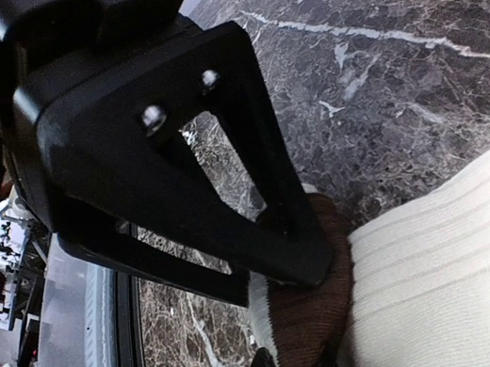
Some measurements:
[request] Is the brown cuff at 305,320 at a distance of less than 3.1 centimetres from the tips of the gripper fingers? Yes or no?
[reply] Yes.
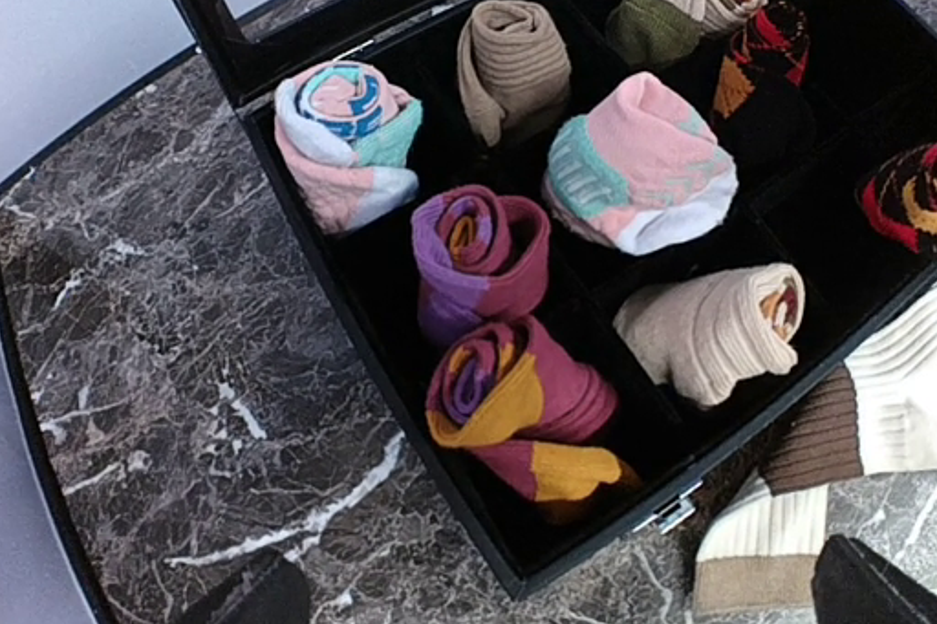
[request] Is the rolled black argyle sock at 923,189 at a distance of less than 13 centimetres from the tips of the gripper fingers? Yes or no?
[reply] No.
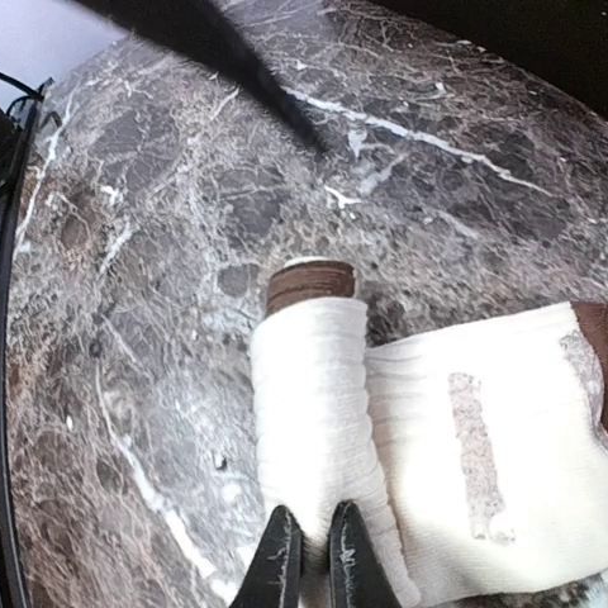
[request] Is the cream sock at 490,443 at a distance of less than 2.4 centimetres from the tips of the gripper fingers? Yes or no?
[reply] No.
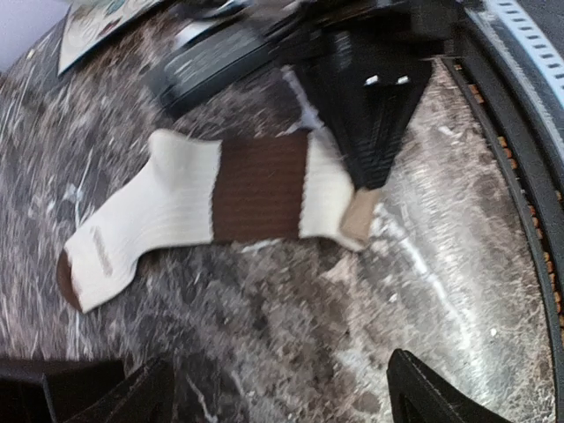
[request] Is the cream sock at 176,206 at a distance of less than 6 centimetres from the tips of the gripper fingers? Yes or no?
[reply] No.
